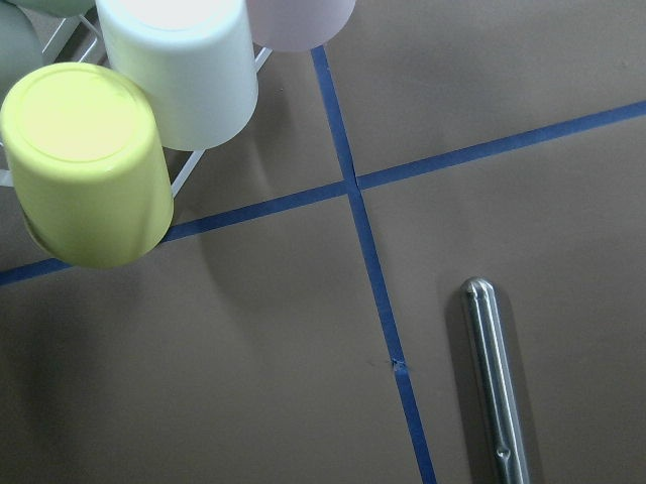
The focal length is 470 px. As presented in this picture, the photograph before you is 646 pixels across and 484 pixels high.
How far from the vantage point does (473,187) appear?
1.084 ft

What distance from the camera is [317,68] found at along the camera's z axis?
0.330 metres

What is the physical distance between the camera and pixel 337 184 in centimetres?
33.3

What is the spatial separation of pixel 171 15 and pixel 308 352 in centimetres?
23.3

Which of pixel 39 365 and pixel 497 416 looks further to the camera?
pixel 39 365

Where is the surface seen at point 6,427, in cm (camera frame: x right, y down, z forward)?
(-23.4, 13.5, 34.4)

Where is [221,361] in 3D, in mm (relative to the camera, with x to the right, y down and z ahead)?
(-74, 84, 339)

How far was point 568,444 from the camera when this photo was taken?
0.335 meters

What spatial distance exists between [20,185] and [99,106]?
0.046 metres

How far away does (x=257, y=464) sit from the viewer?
0.341 metres

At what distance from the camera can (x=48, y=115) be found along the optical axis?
18.3 centimetres

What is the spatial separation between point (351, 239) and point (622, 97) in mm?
213

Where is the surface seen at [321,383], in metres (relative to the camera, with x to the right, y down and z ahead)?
(-0.001, 0.100, 0.338)

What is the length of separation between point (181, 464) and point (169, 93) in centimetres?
26.8

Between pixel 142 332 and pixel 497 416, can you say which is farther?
pixel 142 332

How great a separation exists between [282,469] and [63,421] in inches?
6.47

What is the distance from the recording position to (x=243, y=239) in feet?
1.101

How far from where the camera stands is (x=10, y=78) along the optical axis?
0.249 meters

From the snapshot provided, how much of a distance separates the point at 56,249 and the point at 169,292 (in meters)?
0.117

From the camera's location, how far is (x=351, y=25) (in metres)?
0.328
